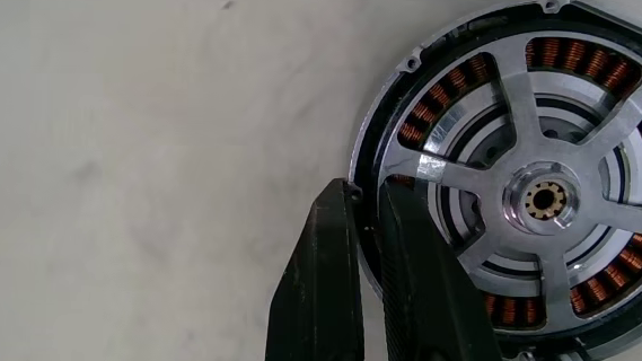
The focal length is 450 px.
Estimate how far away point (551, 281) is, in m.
0.097
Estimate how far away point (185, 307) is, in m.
0.122
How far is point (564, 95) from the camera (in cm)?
9.7
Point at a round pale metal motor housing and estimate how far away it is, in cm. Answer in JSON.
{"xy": [528, 122], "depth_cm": 9.4}
